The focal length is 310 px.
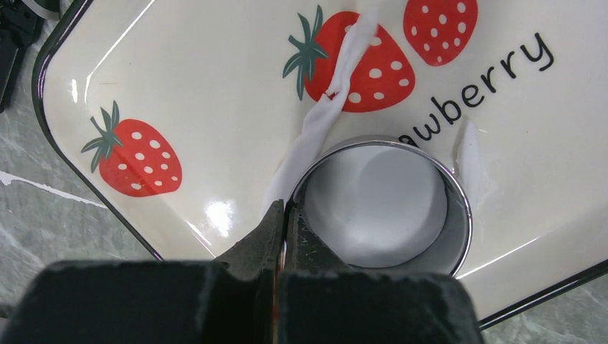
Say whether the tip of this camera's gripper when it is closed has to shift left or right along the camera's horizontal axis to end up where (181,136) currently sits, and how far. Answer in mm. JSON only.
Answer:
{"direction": "left", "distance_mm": 65}

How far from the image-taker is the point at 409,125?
0.155 m

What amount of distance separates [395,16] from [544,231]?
133 millimetres

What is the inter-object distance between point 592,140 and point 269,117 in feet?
0.511

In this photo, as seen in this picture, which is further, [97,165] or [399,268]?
[97,165]

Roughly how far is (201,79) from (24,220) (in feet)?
0.586

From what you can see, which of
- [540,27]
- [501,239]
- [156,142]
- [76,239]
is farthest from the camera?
[76,239]

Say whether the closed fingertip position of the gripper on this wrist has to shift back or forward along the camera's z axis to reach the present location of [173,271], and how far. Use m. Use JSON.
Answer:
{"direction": "back", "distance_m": 0.116}

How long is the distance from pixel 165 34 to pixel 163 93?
0.031 meters

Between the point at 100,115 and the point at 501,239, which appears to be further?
the point at 100,115

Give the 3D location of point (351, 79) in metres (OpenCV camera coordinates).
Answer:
(0.024, -0.047, 0.154)

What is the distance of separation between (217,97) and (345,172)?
0.080m

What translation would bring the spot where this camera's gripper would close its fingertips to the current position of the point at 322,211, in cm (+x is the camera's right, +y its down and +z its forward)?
(1.6, 0.3, 1.6)

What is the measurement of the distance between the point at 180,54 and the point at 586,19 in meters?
0.190

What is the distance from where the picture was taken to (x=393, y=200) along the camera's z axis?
15.6cm

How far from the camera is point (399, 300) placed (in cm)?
3.2

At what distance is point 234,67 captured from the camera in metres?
0.163

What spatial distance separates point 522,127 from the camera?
0.481ft

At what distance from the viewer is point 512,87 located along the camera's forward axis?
0.468ft

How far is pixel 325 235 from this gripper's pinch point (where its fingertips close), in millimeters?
30

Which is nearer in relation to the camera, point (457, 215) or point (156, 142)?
point (457, 215)

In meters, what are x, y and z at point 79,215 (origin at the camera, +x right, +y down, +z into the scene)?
(-0.155, 0.029, 0.212)

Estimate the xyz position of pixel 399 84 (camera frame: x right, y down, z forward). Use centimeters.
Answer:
(4.7, -4.4, 15.1)

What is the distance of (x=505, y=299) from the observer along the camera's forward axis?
0.574 feet

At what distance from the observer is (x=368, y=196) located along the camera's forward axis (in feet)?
0.519

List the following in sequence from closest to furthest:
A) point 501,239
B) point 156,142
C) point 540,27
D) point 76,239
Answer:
point 540,27
point 501,239
point 156,142
point 76,239

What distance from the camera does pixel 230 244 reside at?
7.65 inches
